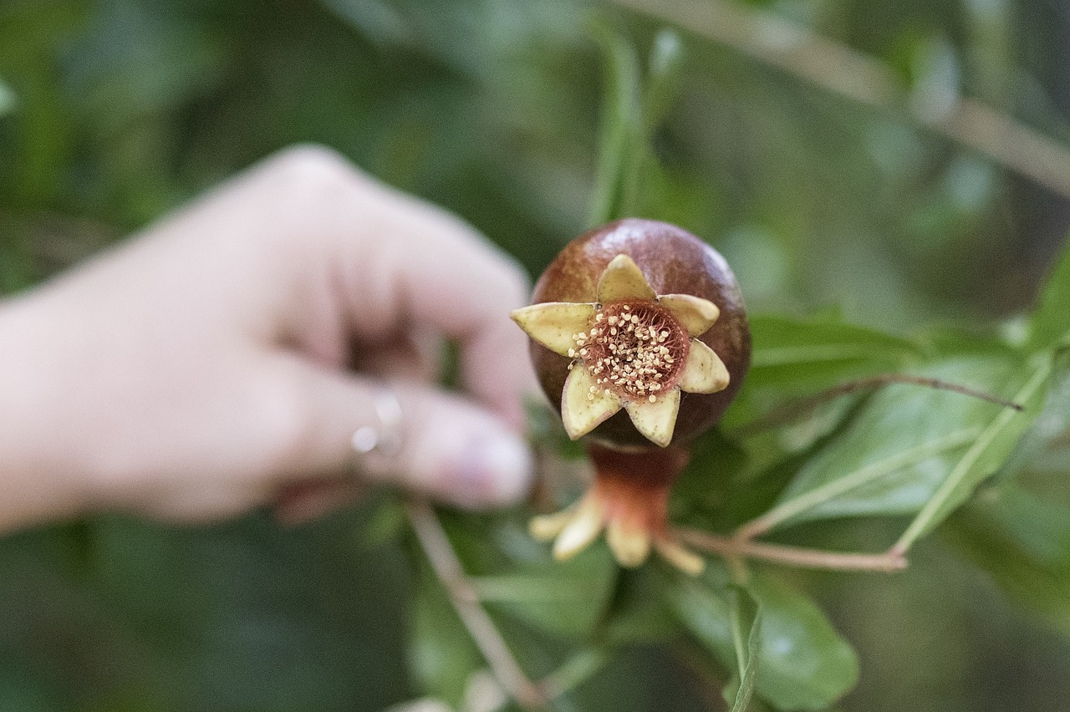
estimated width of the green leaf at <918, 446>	2 cm.
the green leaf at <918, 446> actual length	5 cm.
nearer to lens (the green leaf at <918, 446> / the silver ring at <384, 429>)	The green leaf.
